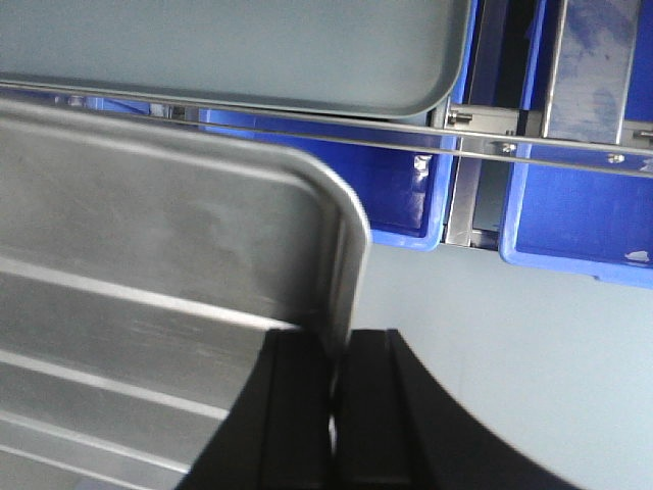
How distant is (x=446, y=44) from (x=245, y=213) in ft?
0.611

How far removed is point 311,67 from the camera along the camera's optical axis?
28.5 centimetres

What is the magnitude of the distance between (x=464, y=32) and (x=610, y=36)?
7.5cm

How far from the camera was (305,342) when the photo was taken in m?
0.110

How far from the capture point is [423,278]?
3.397ft

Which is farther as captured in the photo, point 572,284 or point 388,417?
point 572,284

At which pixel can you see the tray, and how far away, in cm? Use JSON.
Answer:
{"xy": [154, 235], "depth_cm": 13.4}

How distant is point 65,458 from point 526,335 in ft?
3.168

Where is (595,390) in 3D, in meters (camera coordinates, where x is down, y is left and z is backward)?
(0.315, -0.519, -0.976)

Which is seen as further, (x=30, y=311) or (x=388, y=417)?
(x=30, y=311)

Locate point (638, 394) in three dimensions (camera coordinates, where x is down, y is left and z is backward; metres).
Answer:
(0.316, -0.588, -0.953)

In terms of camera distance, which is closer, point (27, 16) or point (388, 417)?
point (388, 417)

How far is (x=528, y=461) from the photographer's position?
6.9 centimetres

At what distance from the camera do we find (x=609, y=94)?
25.9 cm

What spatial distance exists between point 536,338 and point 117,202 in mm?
1009

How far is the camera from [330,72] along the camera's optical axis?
0.283m

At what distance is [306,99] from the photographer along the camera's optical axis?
11.27 inches

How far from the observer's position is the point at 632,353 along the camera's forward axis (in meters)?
0.951
